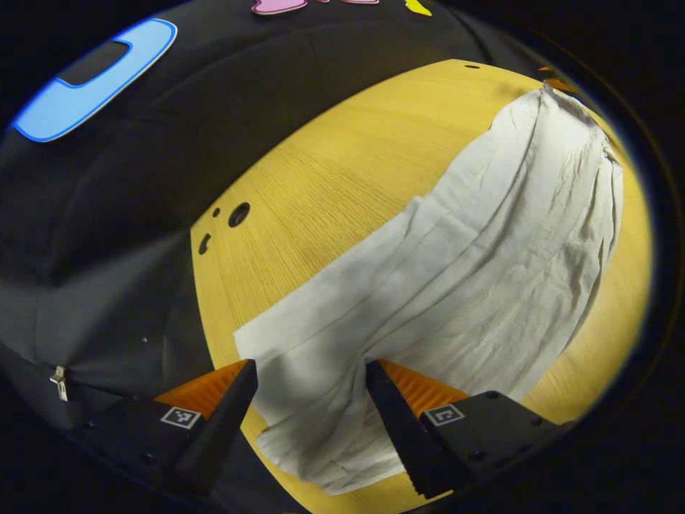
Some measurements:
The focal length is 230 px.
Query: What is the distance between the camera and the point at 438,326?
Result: About 15.5 cm.
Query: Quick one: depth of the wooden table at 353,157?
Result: About 33.5 cm.
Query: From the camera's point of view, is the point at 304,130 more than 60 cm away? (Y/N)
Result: N.
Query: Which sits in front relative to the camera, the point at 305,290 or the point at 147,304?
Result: The point at 305,290.
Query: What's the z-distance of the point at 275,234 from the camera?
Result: About 31.6 cm.
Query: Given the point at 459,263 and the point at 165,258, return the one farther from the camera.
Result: The point at 165,258.
